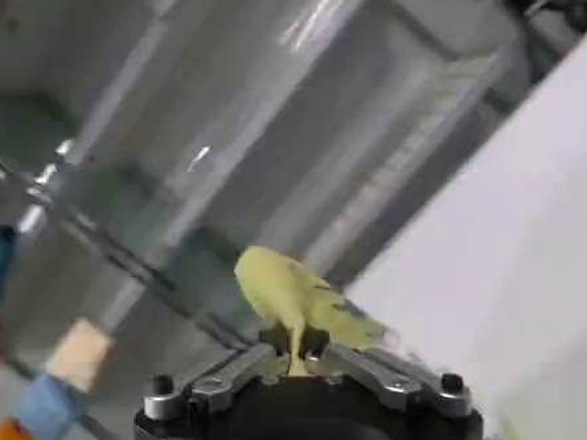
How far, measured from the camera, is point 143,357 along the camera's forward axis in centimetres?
156.9

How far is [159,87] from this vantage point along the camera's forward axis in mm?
1370

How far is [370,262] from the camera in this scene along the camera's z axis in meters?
1.535

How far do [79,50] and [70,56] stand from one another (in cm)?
3.6

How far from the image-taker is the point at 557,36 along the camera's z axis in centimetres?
126.5

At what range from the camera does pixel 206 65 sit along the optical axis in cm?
141.0

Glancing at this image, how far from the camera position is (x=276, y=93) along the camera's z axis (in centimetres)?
106.2

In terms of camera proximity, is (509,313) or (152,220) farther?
(152,220)

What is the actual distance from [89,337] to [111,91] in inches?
27.18

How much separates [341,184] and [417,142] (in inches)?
15.28

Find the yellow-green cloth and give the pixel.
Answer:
(292,297)

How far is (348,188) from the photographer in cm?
136.5

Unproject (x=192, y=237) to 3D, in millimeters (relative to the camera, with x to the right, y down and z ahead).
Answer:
(-340, 58, 1442)

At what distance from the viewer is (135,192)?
1440 mm

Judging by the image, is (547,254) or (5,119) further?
(5,119)

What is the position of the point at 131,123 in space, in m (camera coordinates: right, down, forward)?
(-0.505, -0.300, 1.335)

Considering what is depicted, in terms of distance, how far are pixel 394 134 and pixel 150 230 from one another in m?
0.830

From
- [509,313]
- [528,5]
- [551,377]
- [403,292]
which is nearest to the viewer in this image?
[551,377]
